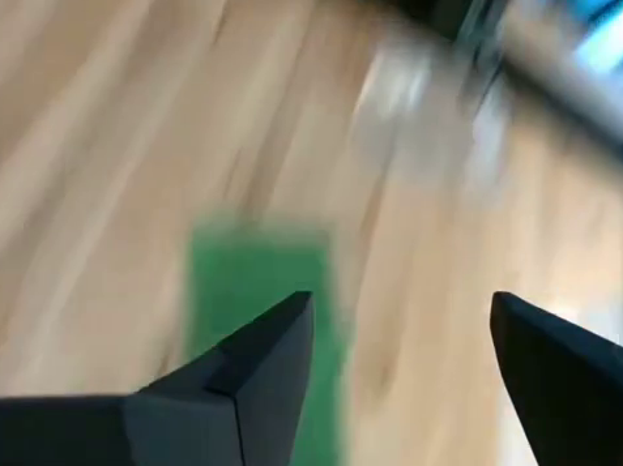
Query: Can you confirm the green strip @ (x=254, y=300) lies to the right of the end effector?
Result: nope
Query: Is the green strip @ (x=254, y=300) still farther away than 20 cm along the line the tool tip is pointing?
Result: nope
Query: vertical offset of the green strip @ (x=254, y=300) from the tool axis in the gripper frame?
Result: 8.0 cm down
